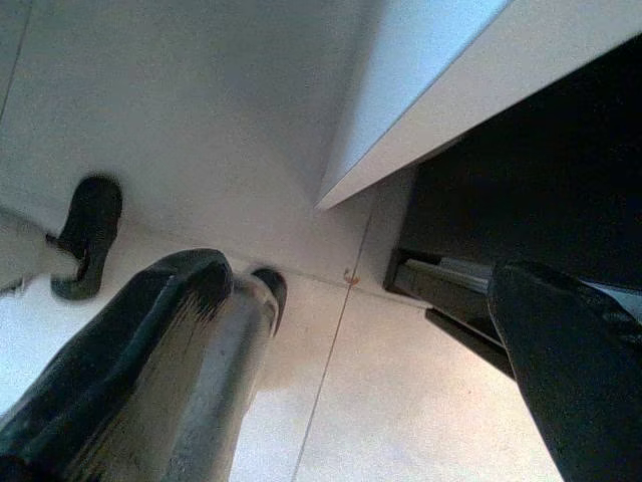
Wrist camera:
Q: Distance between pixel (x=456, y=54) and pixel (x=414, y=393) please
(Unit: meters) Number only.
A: 0.614
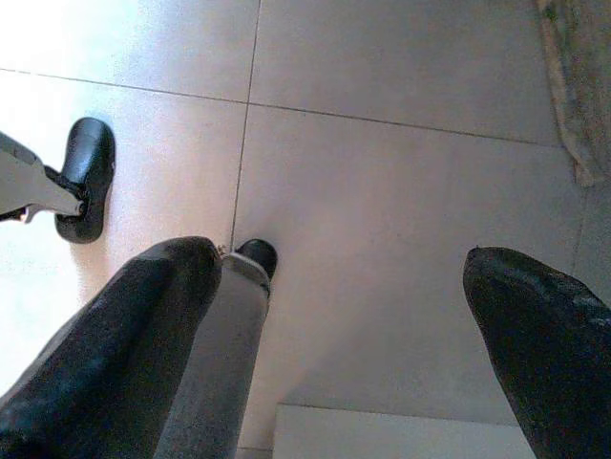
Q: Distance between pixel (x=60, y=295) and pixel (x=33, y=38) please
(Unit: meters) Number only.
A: 0.380
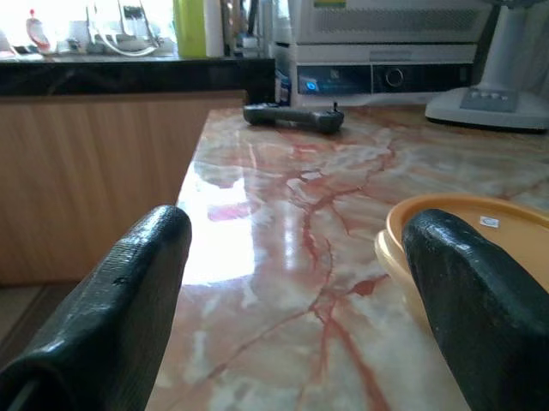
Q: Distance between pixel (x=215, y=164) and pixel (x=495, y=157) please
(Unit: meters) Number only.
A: 0.421
